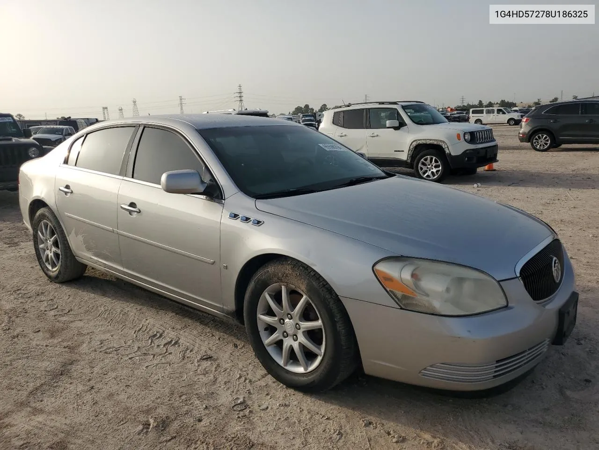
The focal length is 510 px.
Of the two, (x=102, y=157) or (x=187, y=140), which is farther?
(x=102, y=157)

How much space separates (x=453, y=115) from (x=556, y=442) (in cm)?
5093

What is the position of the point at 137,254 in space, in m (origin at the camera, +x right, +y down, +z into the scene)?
(-1.23, 0.22, 3.86)

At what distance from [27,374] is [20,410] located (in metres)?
0.46

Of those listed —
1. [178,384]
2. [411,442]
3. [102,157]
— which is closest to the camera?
[411,442]

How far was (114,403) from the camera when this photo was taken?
2.93 meters

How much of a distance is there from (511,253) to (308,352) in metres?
1.26

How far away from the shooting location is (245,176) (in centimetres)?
344

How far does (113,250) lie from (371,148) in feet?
28.9

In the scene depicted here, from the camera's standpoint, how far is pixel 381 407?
2826 millimetres

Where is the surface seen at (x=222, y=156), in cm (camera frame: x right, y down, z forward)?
(-54, -48, 353)

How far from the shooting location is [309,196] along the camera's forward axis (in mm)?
3311

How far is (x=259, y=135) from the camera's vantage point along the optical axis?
3.96 meters

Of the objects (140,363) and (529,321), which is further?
(140,363)

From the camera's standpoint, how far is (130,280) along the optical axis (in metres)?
4.09

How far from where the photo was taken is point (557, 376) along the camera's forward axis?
10.0ft

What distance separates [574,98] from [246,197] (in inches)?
723

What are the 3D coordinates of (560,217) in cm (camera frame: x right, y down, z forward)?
(374, -10, 726)

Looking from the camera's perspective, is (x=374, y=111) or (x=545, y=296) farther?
(x=374, y=111)

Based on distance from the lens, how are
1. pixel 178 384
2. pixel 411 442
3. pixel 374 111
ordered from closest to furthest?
pixel 411 442 → pixel 178 384 → pixel 374 111

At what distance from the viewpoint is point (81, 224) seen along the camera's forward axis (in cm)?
441

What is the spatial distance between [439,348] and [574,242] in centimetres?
427

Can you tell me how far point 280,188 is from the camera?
3.43 meters
